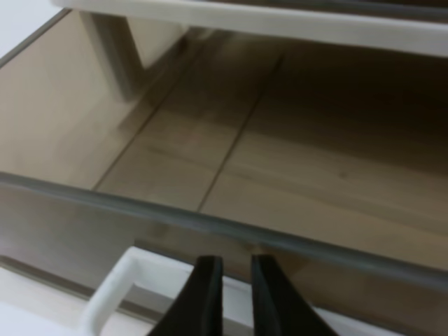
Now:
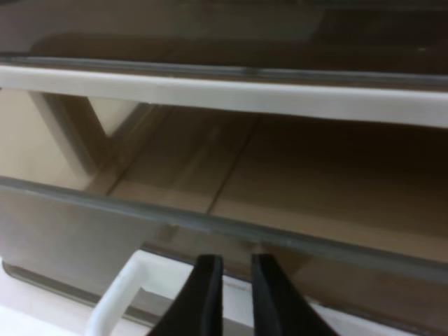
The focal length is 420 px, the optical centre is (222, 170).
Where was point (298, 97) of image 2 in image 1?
[302, 22]
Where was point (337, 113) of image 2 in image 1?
[332, 37]
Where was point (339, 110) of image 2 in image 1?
[334, 35]
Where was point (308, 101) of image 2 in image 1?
[310, 26]
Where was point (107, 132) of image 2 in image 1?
[142, 66]
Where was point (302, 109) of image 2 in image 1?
[304, 33]
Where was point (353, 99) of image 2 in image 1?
[345, 25]
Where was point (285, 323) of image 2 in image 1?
on the gripper
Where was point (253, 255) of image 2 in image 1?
on the gripper
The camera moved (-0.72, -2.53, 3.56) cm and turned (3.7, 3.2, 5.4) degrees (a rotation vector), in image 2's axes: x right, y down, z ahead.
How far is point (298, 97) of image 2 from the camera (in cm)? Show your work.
Same point in image 1: (302, 22)
Lens distortion: small
Corrected for the turn = (302, 22) rotated by (-3.7, -3.2, -5.4) degrees = (264, 47)
Parallax in y = 47 - 97 = -50 px
Pixels from centre = 47 - 170 = -123 px
Depth = (focal length · move down - pixels from centre · move ahead) / parallax = (420 · (-2.53) - (-123) · 3.56) / (-50) = (-1062.6 - (-437.88)) / (-50) = -624.72 / (-50) = 12.5 cm
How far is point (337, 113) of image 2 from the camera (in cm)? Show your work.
Same point in image 1: (332, 37)
Lens distortion: small
Corrected for the turn = (332, 37) rotated by (-3.7, -3.2, -5.4) degrees = (294, 59)
Parallax in y = 59 - 113 = -54 px
Pixels from centre = 59 - 170 = -111 px
Depth = (focal length · move down - pixels from centre · move ahead) / parallax = (420 · (-2.53) - (-111) · 3.56) / (-54) = (-1062.6 - (-395.16)) / (-54) = -667.44 / (-54) = 12.4 cm
